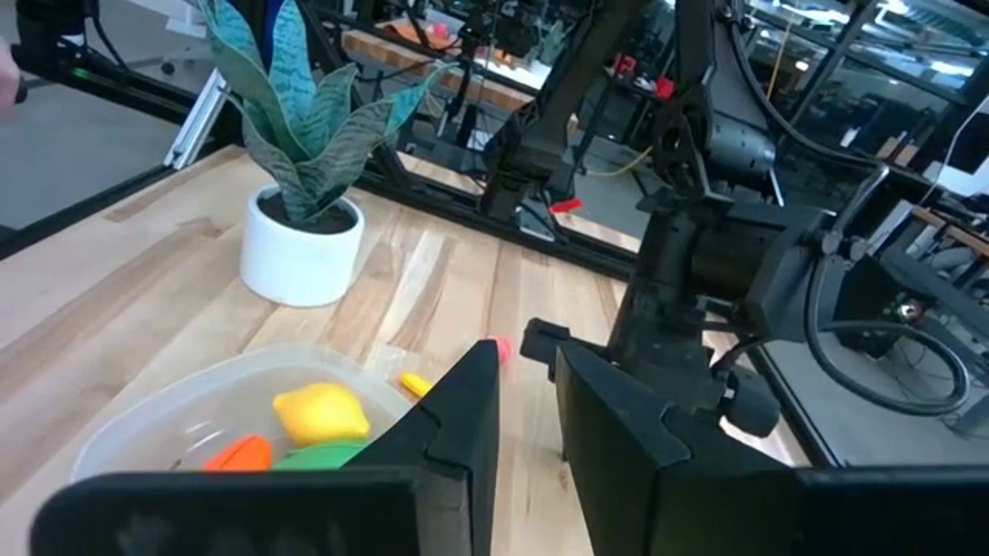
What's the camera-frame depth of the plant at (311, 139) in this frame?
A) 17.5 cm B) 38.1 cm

B) 38.1 cm

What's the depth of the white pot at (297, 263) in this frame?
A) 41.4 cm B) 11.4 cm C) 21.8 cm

A) 41.4 cm

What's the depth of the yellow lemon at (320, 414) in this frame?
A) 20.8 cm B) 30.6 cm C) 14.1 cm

B) 30.6 cm

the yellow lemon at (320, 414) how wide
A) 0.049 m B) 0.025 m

A) 0.049 m

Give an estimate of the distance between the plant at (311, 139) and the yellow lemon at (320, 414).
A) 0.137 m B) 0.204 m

B) 0.204 m

